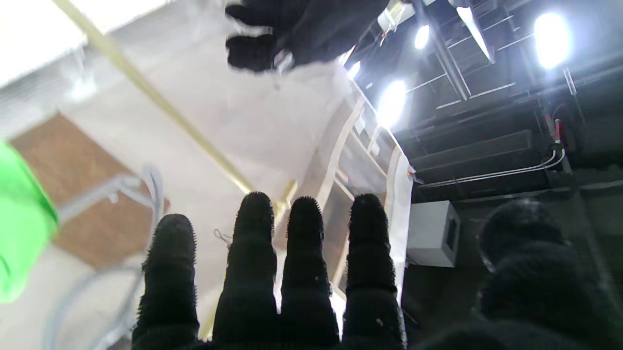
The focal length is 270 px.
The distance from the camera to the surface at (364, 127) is 114cm.
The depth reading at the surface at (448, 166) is 302cm.
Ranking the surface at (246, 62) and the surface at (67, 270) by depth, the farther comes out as the surface at (67, 270).
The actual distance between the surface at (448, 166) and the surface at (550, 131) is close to 93cm.
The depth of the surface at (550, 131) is 246cm.
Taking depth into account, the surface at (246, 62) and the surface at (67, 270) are 40cm apart.
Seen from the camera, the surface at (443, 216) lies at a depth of 254cm.
